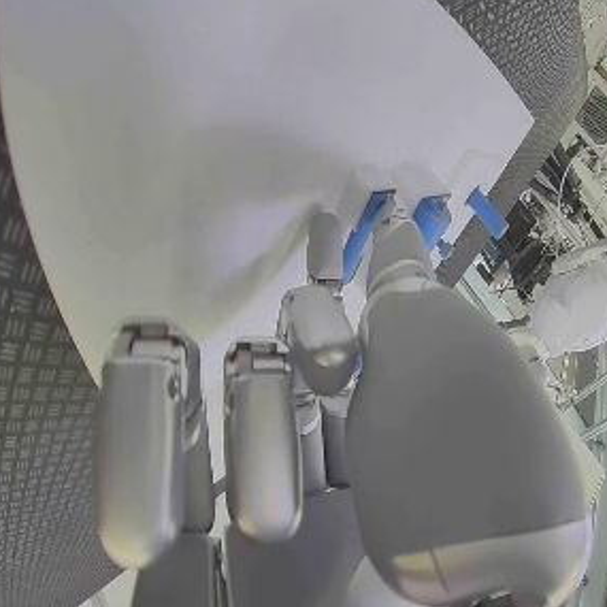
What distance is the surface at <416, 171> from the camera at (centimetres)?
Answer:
Roughly 14.4 cm
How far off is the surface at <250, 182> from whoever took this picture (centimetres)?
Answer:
Roughly 8.9 cm
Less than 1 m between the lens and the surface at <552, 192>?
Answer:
Yes
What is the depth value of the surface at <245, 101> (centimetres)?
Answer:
Roughly 7.0 cm
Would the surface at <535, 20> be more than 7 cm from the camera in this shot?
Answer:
Yes
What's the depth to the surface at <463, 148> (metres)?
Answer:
Roughly 0.160 m
